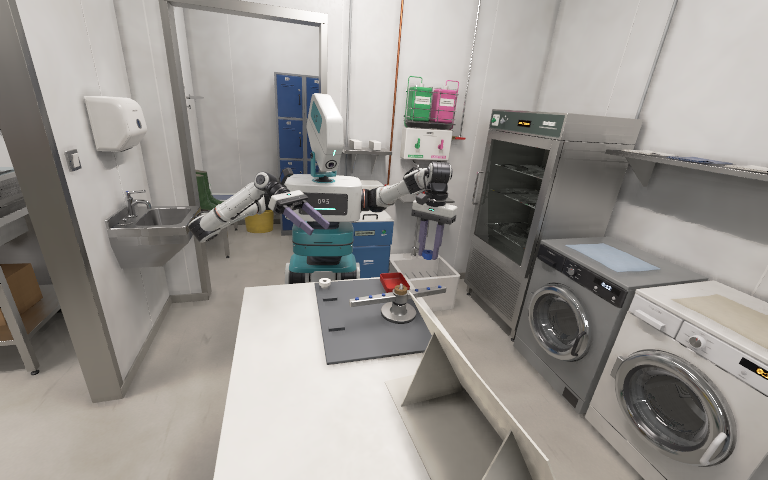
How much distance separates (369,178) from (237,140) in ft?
7.02

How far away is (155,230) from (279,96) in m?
2.25

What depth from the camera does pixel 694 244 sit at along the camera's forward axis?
1.83 m

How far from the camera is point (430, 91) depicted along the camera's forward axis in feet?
8.11

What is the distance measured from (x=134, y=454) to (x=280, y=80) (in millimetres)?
3253

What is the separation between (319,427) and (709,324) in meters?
1.56

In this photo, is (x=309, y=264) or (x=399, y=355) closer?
(x=399, y=355)

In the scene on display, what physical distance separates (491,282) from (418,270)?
657 millimetres

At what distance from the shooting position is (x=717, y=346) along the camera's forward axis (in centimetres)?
128.7

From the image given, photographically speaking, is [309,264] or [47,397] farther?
[47,397]

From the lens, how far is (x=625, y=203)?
86.19 inches

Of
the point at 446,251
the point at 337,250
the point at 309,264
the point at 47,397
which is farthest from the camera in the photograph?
the point at 446,251

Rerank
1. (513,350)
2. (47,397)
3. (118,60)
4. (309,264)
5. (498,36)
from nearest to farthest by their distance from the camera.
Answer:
(309,264)
(47,397)
(118,60)
(513,350)
(498,36)

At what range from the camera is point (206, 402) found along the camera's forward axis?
1.81 metres

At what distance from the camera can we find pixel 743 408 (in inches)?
48.18

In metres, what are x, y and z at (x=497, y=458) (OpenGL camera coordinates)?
(0.183, -0.353, -0.540)

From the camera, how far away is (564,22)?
2.59 meters

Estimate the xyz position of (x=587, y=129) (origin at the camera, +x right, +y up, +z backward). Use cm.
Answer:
(118.2, 64.2, -194.0)

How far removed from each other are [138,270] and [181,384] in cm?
75.3

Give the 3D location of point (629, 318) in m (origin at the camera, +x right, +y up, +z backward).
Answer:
(1.187, -0.380, -1.616)

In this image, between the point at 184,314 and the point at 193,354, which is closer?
the point at 193,354

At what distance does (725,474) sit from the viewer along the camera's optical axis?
1283 mm

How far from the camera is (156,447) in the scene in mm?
1568
